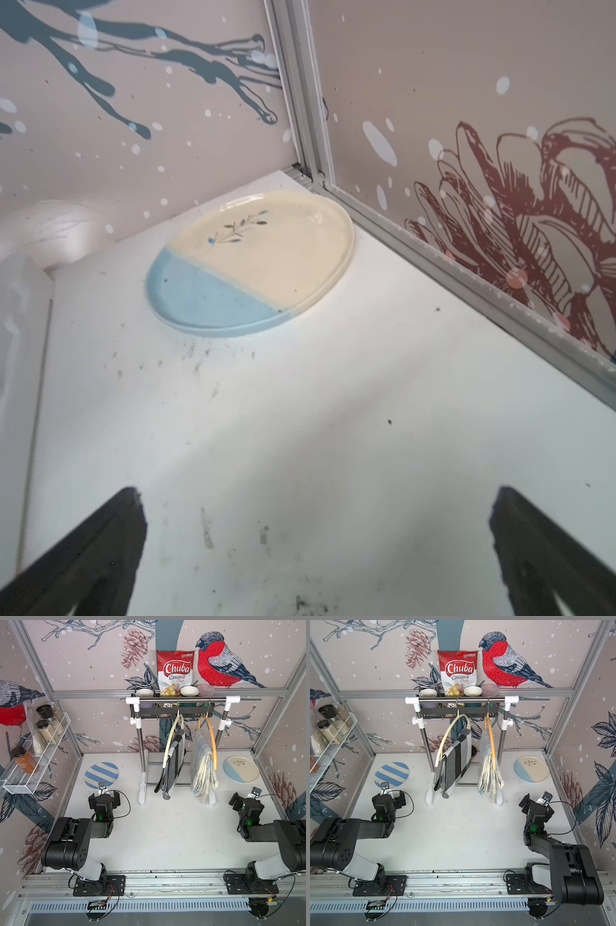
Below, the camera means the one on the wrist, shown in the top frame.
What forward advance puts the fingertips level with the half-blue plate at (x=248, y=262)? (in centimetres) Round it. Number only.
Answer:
26
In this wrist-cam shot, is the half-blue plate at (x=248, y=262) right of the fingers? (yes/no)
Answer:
No.
